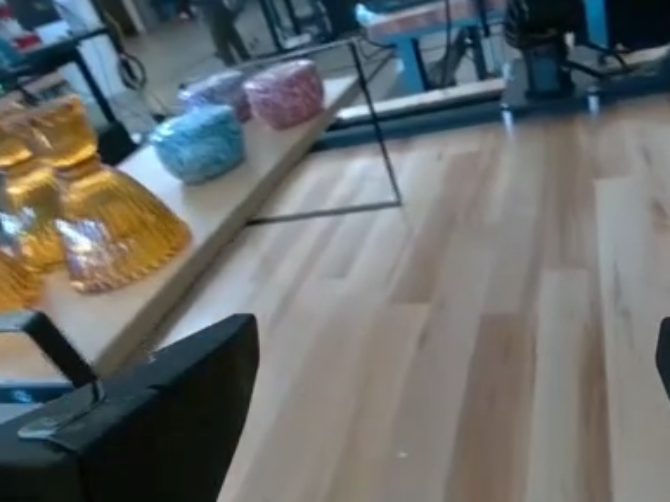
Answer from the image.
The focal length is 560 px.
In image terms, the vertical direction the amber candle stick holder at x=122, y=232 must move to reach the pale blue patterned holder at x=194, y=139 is up.
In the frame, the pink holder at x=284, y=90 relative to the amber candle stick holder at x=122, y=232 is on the right.
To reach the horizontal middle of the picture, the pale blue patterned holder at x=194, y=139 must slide right.
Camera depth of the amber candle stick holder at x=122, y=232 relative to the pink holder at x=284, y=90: closer.
